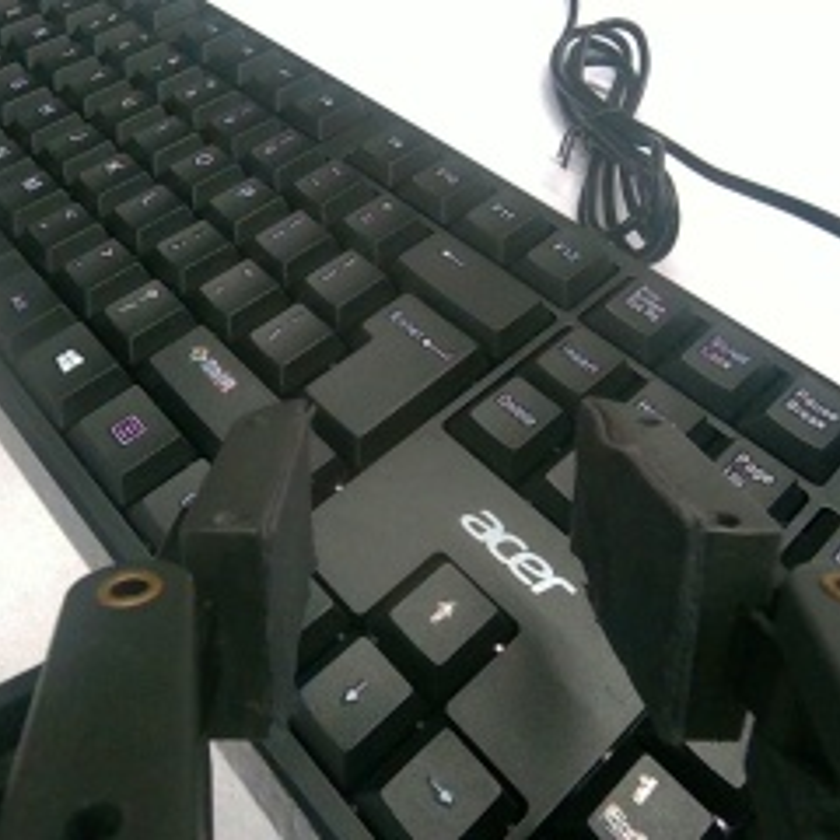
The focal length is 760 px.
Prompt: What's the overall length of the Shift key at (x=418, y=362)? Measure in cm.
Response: Approx. 3.6 cm

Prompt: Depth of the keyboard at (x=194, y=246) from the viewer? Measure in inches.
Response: Approx. 6.9 in

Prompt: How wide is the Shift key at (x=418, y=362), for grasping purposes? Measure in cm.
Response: Approx. 2.0 cm

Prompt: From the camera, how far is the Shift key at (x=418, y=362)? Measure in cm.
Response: Approx. 15.4 cm

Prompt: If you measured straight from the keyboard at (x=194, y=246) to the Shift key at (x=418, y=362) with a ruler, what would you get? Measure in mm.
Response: Approx. 62 mm

